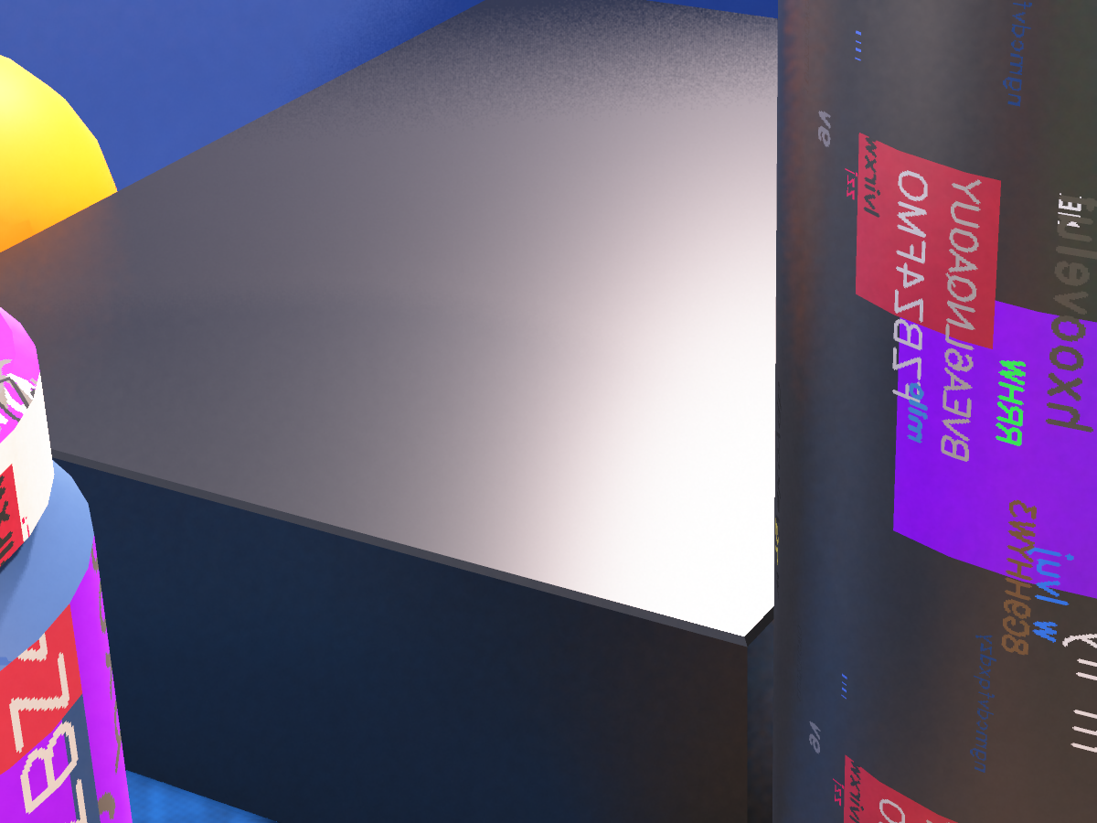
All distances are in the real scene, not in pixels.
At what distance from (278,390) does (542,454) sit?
45 millimetres

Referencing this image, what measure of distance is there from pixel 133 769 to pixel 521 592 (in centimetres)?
8.5

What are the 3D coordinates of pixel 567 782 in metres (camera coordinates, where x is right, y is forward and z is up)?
(0.002, 0.324, -0.048)

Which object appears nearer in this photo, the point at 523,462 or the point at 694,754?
the point at 694,754

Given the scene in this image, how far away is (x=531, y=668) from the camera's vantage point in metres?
0.319

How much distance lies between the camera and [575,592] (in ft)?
1.020

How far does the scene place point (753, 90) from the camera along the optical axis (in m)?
0.476

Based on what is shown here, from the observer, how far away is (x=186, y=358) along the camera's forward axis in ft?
1.235

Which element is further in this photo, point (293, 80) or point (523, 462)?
point (293, 80)

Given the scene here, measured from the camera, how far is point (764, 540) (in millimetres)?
321

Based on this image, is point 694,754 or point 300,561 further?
point 300,561

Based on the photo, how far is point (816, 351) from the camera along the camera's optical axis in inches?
9.46

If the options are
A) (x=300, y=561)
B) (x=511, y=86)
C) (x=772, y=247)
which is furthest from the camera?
(x=511, y=86)

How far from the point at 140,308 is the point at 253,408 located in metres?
0.043

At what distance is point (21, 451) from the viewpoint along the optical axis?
0.746 ft

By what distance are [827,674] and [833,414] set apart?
2.9 cm

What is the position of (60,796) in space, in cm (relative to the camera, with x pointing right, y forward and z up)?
(-4.6, 23.5, -3.6)

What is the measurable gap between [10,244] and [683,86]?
13.3cm

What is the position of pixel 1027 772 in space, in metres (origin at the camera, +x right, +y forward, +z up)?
(0.045, 0.235, -0.034)

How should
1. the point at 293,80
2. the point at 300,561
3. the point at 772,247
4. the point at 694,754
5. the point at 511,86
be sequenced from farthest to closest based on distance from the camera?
1. the point at 293,80
2. the point at 511,86
3. the point at 772,247
4. the point at 300,561
5. the point at 694,754

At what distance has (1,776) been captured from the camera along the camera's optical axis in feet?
0.740

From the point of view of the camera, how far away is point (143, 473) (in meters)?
0.343

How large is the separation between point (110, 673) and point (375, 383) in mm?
122
